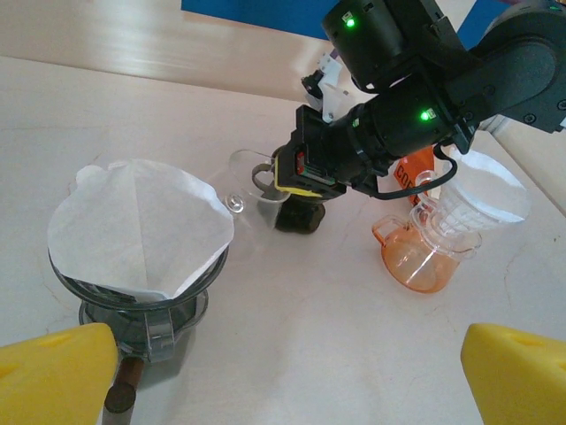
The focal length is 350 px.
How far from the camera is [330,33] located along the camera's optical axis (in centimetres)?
25.7

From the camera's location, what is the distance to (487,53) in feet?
0.732

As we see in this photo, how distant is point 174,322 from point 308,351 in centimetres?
17.4

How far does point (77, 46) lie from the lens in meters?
0.573

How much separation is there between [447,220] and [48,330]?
17.01 inches

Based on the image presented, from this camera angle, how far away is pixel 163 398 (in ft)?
1.023

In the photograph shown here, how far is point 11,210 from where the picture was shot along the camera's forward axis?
39.0cm

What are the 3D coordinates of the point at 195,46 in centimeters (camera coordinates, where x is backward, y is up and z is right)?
(-61.6, 29.5, -15.6)

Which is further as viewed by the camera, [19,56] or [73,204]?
[19,56]

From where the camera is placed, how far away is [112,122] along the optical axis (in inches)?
20.90

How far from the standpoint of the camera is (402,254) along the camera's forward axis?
0.468 metres

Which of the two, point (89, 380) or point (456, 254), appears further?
point (456, 254)

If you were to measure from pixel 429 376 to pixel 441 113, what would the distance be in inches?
12.13

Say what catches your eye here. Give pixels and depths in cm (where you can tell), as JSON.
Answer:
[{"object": "clear glass jug", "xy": [243, 177]}, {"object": "coffee filter", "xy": [133, 230], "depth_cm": 22.3}, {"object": "table", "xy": [309, 310], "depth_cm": 41.3}, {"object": "orange see-through cup", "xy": [411, 261]}, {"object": "dark grey dripper", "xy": [146, 314], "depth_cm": 19.7}]

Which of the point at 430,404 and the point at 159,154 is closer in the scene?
the point at 430,404

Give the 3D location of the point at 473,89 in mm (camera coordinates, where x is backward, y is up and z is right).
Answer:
(-228, 81, 126)

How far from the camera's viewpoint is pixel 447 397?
38.9 centimetres

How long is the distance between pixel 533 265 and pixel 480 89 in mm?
504
